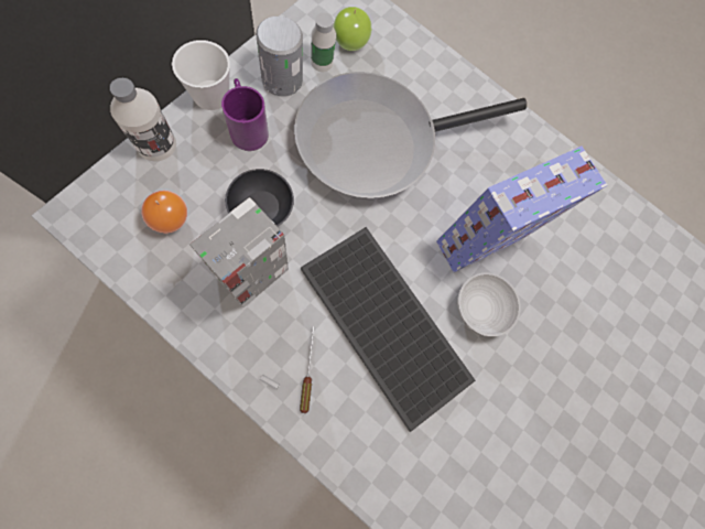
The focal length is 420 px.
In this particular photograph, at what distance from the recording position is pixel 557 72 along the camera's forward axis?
6.561ft

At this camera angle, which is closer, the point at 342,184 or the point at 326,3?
the point at 342,184

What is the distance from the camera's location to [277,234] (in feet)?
1.69

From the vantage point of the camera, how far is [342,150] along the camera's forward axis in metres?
0.74

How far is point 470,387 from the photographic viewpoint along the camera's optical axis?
0.67 metres

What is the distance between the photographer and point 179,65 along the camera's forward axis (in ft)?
2.24

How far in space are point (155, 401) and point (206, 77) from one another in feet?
3.68

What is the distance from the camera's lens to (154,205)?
2.042 ft

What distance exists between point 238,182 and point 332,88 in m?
0.24

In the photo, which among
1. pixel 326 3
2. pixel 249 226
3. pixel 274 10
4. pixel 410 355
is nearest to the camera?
pixel 249 226

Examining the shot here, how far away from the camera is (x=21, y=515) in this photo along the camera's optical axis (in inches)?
51.19

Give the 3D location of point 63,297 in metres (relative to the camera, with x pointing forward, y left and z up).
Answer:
(1.480, 1.012, -0.114)

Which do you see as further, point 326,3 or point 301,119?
point 326,3

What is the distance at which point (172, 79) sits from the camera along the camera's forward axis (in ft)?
3.80

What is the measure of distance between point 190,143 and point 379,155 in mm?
326

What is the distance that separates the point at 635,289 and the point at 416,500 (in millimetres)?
520

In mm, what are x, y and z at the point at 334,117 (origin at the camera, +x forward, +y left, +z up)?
(760, 33, 264)
